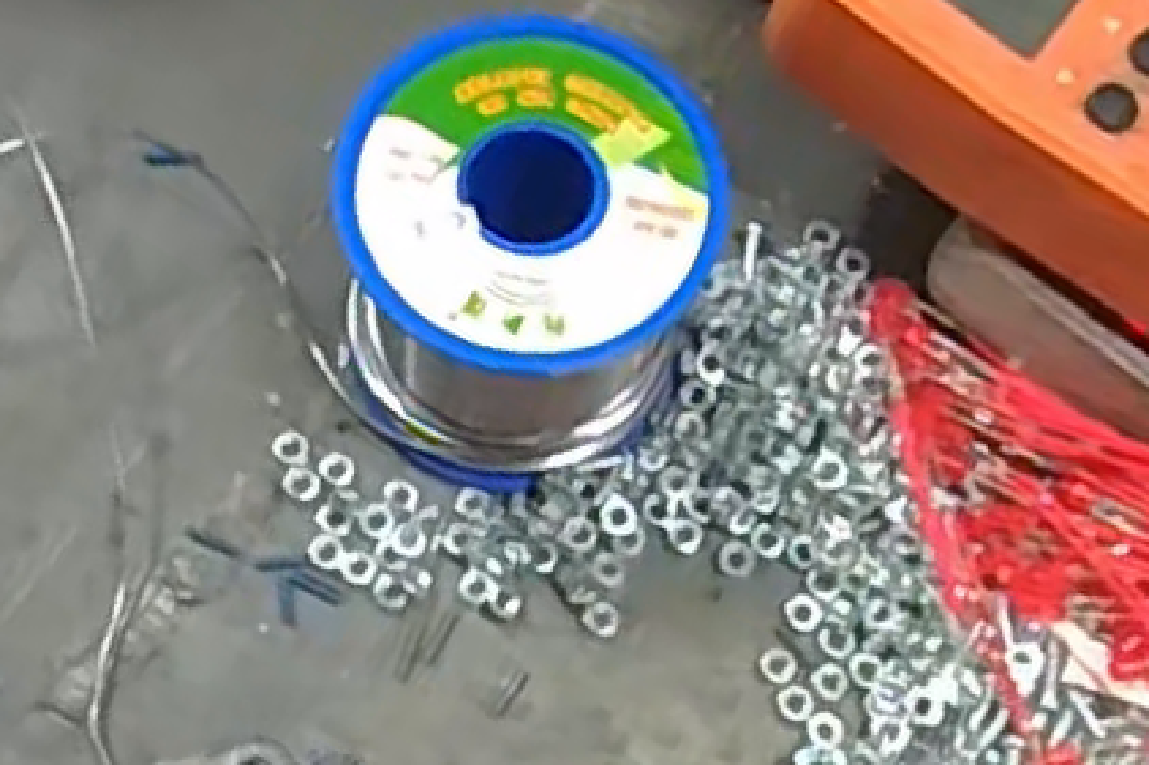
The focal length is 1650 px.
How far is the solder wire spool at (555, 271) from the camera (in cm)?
30.9
